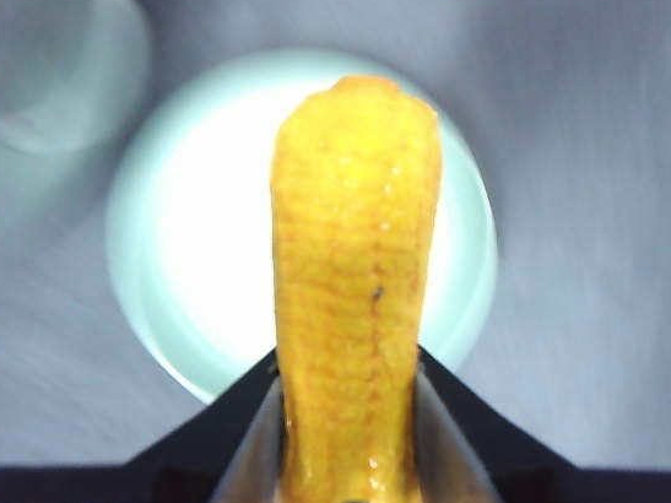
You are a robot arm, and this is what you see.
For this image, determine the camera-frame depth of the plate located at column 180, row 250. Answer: 306 mm.
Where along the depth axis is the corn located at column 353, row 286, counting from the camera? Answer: 101 mm.
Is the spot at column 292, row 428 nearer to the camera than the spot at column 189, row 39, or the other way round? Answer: The spot at column 292, row 428.
